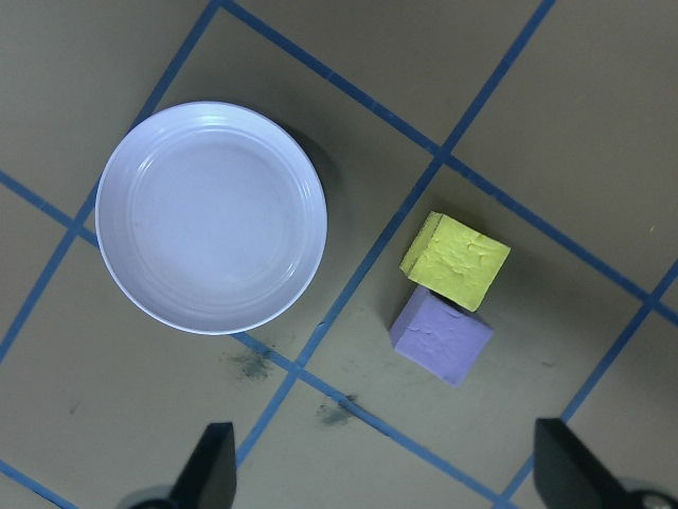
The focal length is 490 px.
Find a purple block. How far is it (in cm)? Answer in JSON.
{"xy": [441, 336], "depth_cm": 39.8}
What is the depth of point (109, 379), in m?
0.46
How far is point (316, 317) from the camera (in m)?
0.46
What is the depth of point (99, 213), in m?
0.42
